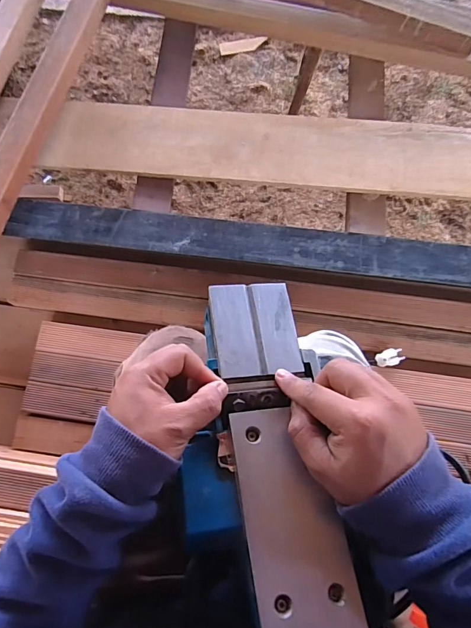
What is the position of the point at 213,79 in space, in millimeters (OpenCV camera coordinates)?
(-134, -1321, 2239)

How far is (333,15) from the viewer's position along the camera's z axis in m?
1.07

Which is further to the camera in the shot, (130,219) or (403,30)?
(403,30)

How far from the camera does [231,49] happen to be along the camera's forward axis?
2.32 m

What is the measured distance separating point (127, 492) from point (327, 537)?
0.496 feet

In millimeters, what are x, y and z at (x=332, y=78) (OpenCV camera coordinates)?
(533, -1322, 2293)

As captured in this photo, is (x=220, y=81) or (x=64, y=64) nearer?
(x=64, y=64)

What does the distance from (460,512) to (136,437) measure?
21.5 cm

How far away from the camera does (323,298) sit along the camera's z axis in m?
0.93

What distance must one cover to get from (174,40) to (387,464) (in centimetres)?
119.5

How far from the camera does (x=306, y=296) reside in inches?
36.32

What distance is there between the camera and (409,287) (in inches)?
37.80

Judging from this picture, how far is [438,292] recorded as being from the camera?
0.97 m

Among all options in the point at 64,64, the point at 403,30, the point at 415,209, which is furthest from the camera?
the point at 415,209

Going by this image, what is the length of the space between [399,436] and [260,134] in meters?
0.87

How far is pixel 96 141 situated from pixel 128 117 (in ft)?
0.34

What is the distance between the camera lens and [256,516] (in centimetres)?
27.9

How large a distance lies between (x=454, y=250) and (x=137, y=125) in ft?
2.67

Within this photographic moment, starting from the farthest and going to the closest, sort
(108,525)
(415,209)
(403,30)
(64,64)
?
(415,209), (403,30), (64,64), (108,525)

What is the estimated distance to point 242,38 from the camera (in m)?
2.33

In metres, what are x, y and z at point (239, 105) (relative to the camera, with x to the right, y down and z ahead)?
(0.009, -1.152, 2.209)

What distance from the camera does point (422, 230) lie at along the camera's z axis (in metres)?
2.02

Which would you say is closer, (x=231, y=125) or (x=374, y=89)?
(x=231, y=125)
